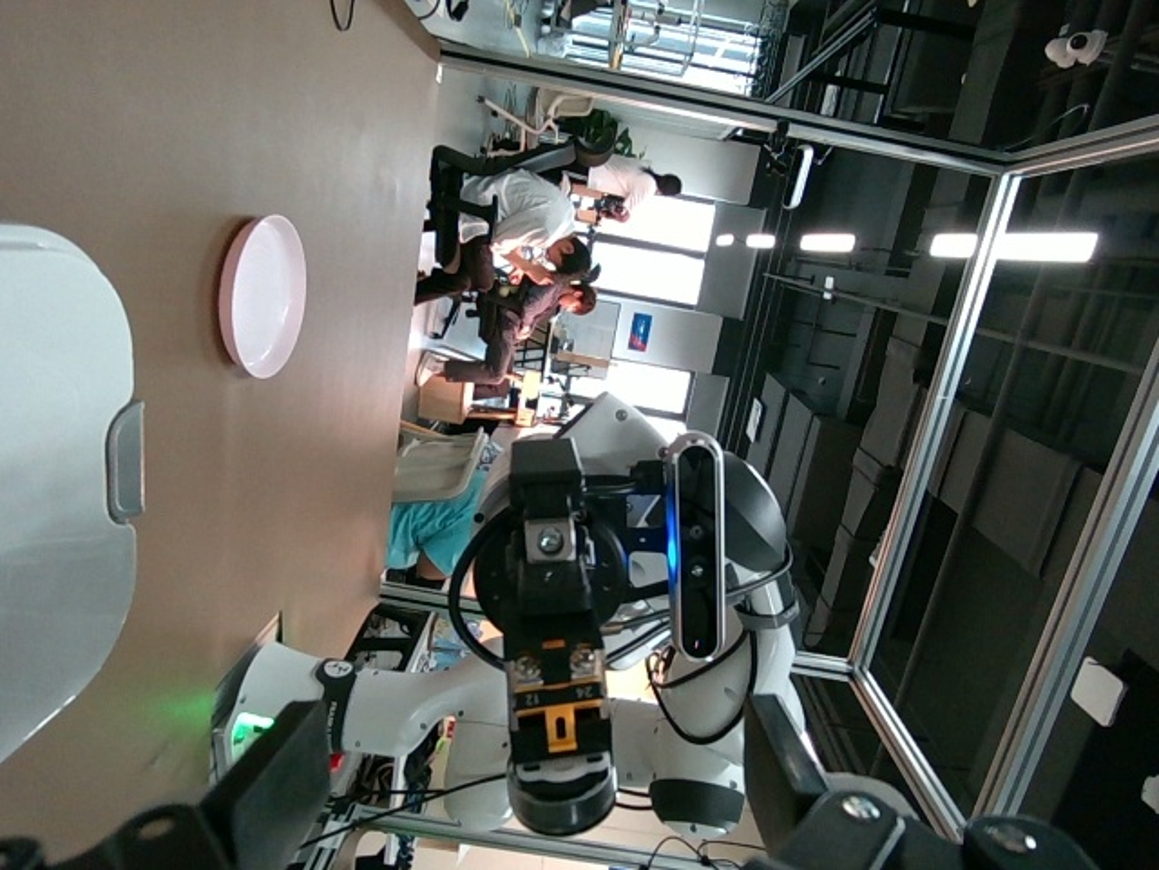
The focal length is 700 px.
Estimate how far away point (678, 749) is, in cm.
66.3
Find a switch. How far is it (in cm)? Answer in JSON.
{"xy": [553, 724], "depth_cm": 21.1}
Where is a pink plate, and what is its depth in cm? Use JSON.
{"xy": [265, 298], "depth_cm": 77.7}
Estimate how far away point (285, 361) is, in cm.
85.1
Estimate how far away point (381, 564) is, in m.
1.526
